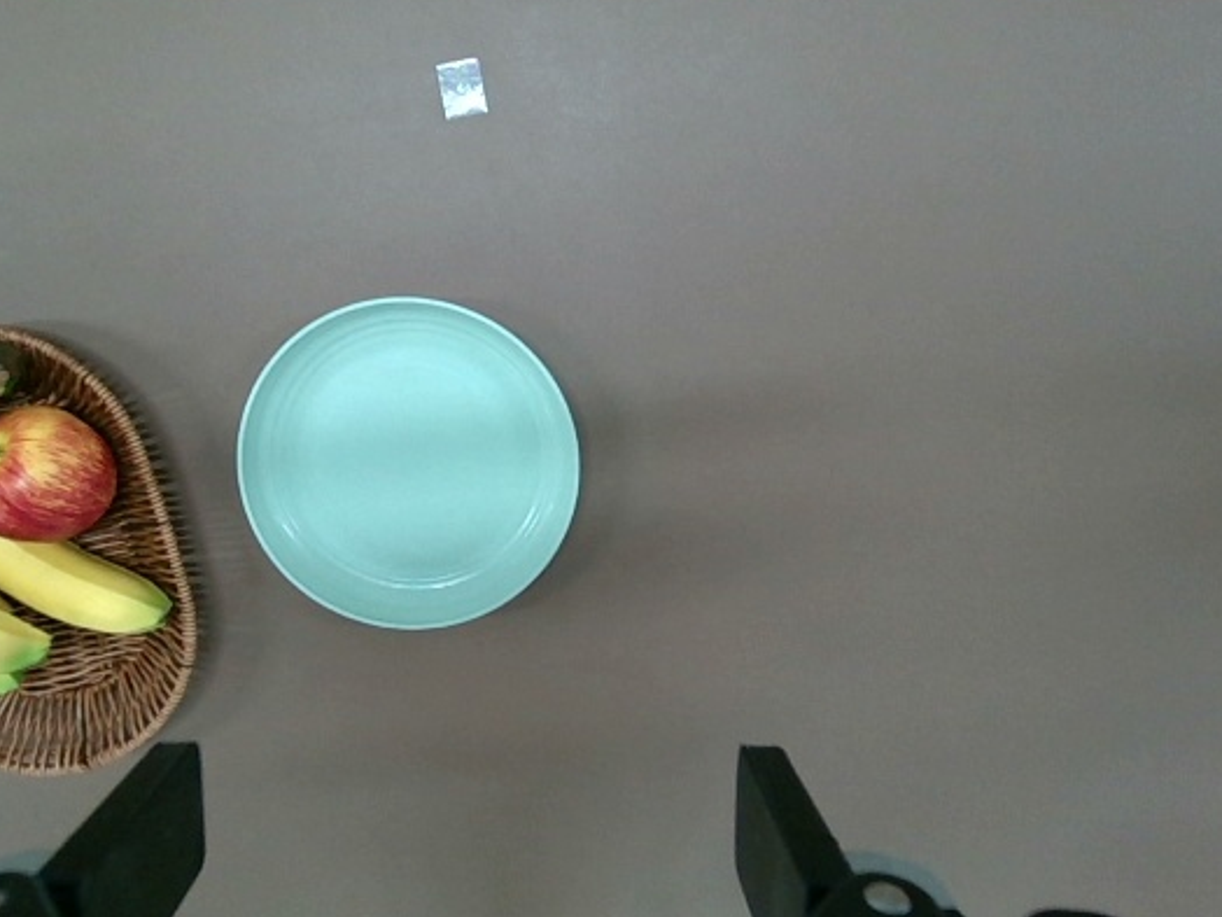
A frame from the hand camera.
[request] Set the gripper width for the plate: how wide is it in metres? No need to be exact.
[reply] 0.20 m
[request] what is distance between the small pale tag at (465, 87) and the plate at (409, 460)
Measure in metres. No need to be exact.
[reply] 0.22 m
